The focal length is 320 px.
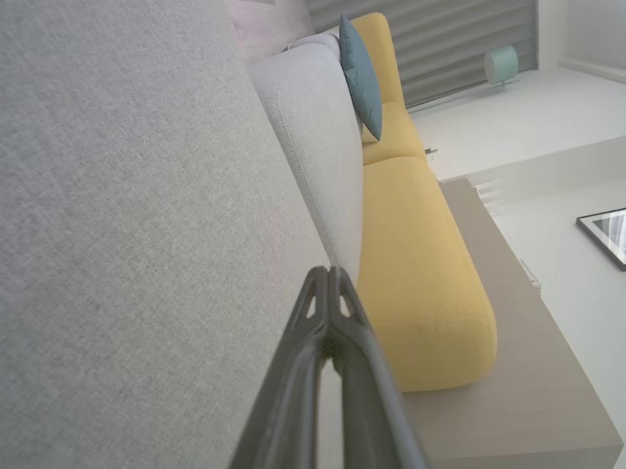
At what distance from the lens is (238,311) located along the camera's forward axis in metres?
0.235

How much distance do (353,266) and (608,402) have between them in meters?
0.977

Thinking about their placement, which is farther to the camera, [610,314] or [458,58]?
[458,58]

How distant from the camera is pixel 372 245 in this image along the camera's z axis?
1071 millimetres

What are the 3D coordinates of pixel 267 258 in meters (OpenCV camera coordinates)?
(-0.041, 0.022, 0.290)

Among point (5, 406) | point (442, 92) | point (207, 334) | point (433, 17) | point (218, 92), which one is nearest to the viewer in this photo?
point (5, 406)

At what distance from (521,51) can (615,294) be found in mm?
3019

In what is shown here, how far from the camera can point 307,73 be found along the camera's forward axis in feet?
2.648

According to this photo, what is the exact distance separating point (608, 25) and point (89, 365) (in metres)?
3.852

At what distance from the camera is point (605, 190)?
1.759m

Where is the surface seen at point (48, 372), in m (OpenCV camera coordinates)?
(-0.103, 0.054, 0.122)

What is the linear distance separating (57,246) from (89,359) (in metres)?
0.050

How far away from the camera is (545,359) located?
2.852 ft

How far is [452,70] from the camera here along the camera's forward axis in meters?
3.367

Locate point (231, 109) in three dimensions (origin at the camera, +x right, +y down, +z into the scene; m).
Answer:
(-0.075, -0.115, 0.302)

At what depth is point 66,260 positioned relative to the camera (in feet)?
0.447

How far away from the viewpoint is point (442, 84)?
3452 millimetres

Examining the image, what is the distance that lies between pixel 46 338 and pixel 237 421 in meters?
0.130

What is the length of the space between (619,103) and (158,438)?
2.998 meters

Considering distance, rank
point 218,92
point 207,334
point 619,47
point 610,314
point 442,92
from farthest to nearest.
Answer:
point 442,92 → point 619,47 → point 610,314 → point 218,92 → point 207,334

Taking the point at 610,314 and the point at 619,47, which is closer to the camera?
the point at 610,314

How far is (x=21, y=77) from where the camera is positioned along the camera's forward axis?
134 mm

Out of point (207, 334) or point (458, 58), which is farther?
point (458, 58)
